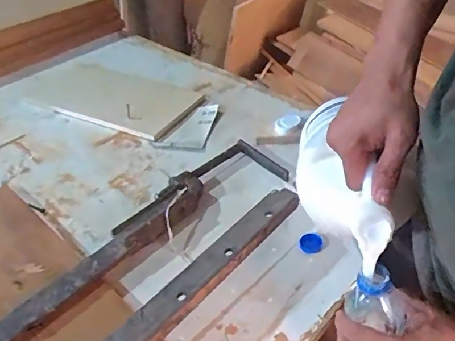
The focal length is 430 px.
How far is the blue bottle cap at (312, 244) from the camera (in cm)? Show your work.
Edge pixels: (299, 243), (323, 243)
Physical size ~ 3.4 cm
Size in the image = 323 - 299 = 24 px
Distance = focal length * physical size / size in the image = 430 * 3.4 / 24 = 60.9 cm
